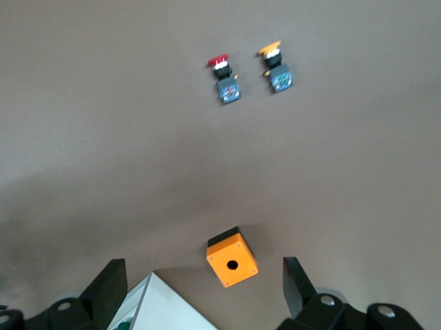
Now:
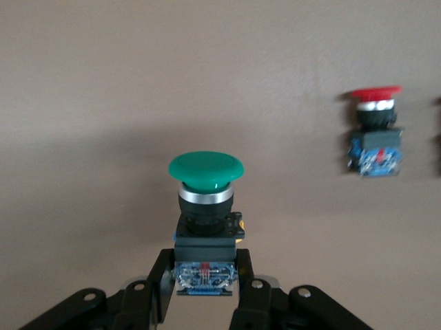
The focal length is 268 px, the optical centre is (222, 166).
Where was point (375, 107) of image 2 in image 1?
[219, 67]
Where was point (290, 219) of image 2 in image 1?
[202, 137]
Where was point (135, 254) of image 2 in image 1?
[128, 178]
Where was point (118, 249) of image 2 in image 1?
[118, 178]
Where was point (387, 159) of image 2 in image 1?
[233, 92]
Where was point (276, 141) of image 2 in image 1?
[181, 98]
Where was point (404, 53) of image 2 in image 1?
[231, 36]
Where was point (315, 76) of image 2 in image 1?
[190, 59]
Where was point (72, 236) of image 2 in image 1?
[93, 177]
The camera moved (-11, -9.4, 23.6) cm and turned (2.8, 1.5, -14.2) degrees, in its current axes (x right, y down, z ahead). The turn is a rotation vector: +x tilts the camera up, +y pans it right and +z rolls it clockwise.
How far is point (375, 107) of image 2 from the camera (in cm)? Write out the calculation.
Same point in image 1: (219, 67)
Lens distortion: small
Corrected for the turn = (219, 67) rotated by (-2.8, -1.5, 14.2) degrees = (235, 83)
Disparity in x = 235 - 375 = -140 px
Pixels from centre = 235 - 222 = 13 px
Depth = (focal length × move right - pixels from centre × move ahead) / disparity = (268 × (-11) - 13 × 23.6) / (-140) = (-2948 - 306.8) / (-140) = -3254.8 / (-140) = 23.2 cm
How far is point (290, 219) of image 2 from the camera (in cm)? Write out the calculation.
Same point in image 1: (202, 137)
Lens distortion: small
Corrected for the turn = (202, 137) rotated by (-2.8, -1.5, 14.2) degrees = (201, 145)
Disparity in x = 201 - 290 = -89 px
Pixels from centre = 201 - 222 = -21 px
Depth = (focal length × move right - pixels from centre × move ahead) / disparity = (268 × (-11) - (-21) × 23.6) / (-89) = (-2948 - (-495.6)) / (-89) = -2452.4 / (-89) = 27.6 cm
